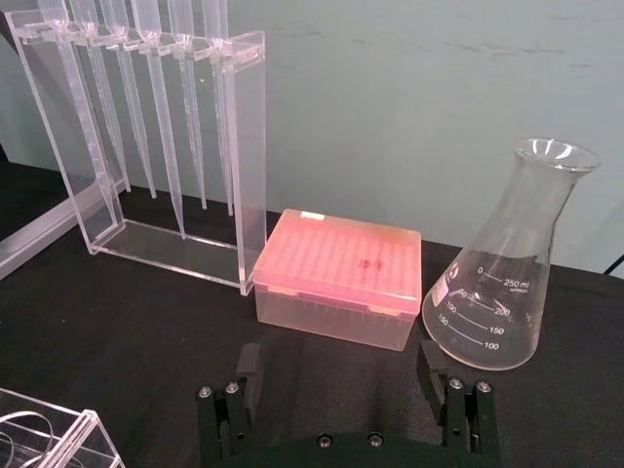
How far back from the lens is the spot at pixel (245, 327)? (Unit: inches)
11.3 inches
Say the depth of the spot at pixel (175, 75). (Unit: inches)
25.7 inches
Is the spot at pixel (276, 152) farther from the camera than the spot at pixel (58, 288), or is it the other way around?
the spot at pixel (276, 152)
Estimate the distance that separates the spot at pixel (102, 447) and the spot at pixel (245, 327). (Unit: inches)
5.2 inches
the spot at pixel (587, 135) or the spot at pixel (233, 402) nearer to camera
the spot at pixel (233, 402)
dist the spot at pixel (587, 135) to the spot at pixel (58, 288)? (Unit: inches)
27.3 inches
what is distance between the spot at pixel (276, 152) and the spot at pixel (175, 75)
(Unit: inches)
8.5 inches
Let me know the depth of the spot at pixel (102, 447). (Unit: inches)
6.4 inches
